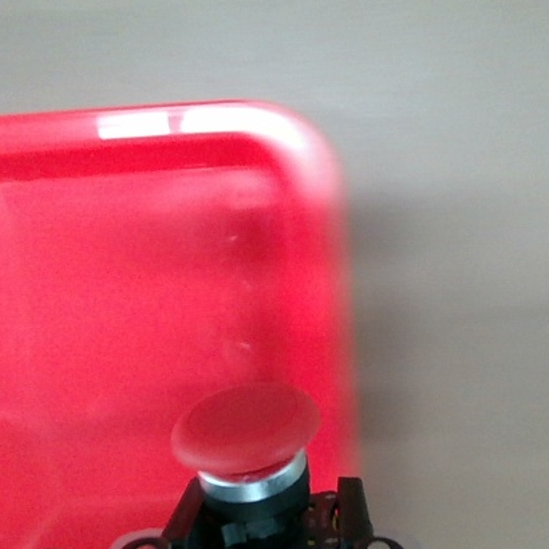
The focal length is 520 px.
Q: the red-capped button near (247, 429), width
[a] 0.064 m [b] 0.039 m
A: b
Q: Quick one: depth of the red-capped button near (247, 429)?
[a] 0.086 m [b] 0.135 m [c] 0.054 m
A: b
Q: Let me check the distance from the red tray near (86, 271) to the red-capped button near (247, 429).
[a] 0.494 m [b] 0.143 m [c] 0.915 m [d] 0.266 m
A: b
